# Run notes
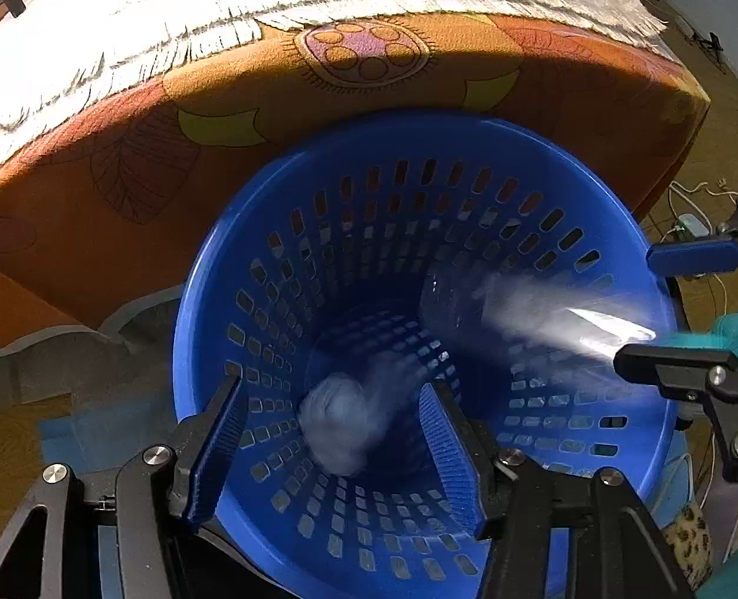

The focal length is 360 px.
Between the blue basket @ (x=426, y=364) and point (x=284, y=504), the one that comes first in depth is point (x=284, y=504).
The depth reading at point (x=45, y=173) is 10 centimeters.
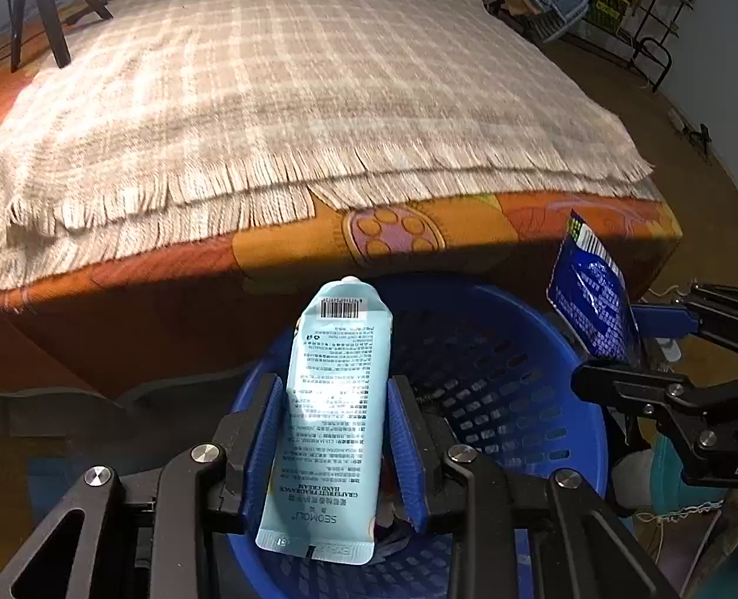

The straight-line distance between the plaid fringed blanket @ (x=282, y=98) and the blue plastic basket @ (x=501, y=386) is 29 centimeters.
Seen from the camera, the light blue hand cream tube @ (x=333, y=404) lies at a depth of 12 centimeters.
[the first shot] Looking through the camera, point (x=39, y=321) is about 20 centimeters away.
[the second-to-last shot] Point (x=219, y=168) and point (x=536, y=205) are 19 centimeters apart.
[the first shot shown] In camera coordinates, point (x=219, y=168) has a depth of 15 centimeters.
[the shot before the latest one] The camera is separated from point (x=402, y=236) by 28 centimeters.
